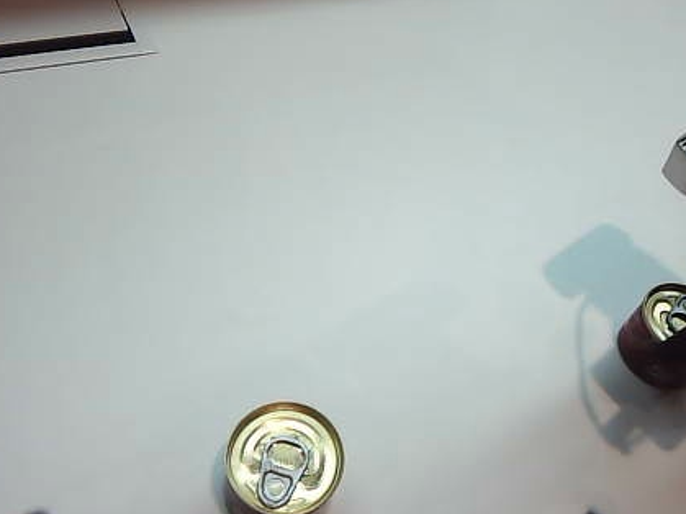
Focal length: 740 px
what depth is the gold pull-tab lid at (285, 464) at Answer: roughly 34.1 centimeters
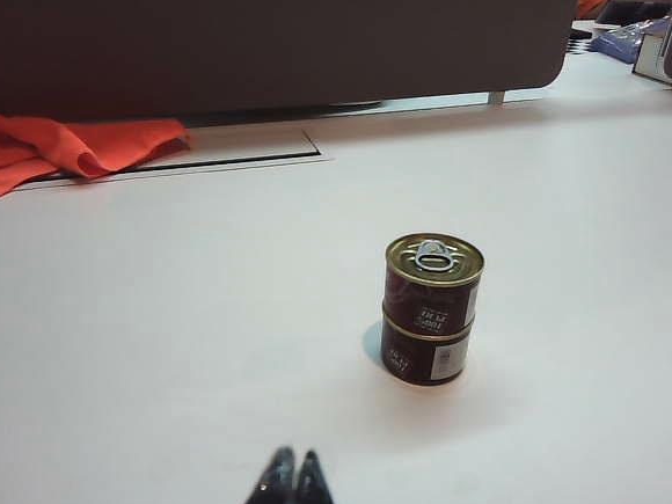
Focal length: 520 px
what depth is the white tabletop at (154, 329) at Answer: roughly 35.1 centimeters
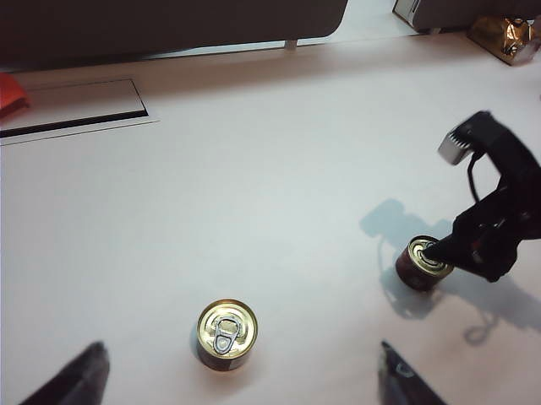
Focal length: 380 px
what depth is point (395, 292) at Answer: roughly 44.3 centimeters
